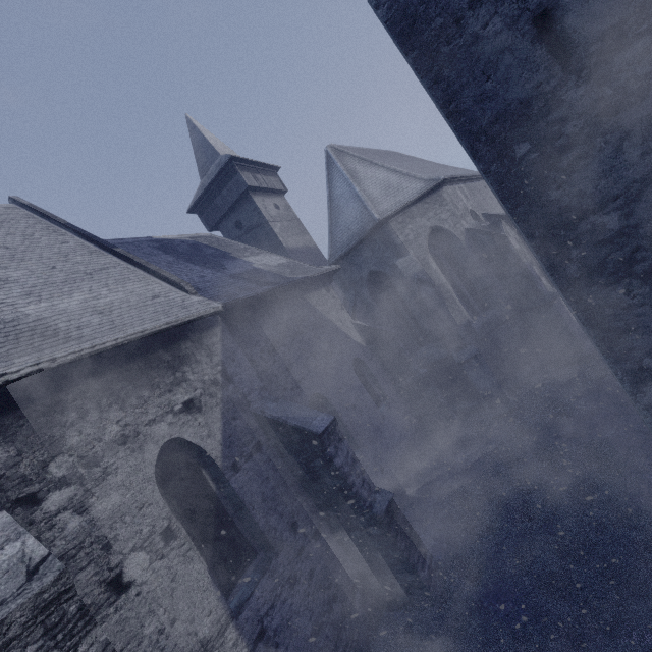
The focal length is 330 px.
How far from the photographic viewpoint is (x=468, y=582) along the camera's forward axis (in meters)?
5.98

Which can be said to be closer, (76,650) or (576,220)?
(76,650)

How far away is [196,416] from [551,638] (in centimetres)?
611

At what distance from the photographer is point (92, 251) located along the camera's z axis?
7.99 meters

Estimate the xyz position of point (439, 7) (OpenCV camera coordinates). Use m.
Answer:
(1.58, -4.42, 4.52)

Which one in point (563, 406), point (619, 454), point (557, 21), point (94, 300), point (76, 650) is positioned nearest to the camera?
point (76, 650)

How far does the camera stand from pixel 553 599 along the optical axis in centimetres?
482

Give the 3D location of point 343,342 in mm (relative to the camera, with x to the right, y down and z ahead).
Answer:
(616, 581, 11266)

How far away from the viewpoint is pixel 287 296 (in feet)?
33.4

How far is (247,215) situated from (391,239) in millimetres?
9362

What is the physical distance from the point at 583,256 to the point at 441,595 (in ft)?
20.6

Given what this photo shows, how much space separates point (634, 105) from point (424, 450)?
34.2 ft

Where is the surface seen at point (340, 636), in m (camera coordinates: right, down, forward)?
(0.26, 5.53, 5.81)

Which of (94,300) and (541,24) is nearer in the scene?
(541,24)

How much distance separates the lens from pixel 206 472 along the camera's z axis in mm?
5844

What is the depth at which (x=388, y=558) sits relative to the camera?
6.21 m

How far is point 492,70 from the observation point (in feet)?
14.6

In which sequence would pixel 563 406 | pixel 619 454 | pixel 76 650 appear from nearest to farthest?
pixel 76 650 < pixel 619 454 < pixel 563 406

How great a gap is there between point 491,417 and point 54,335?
36.6 ft

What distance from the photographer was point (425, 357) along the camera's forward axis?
12.4 m

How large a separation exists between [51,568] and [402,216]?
38.2ft

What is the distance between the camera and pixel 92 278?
6.82 metres
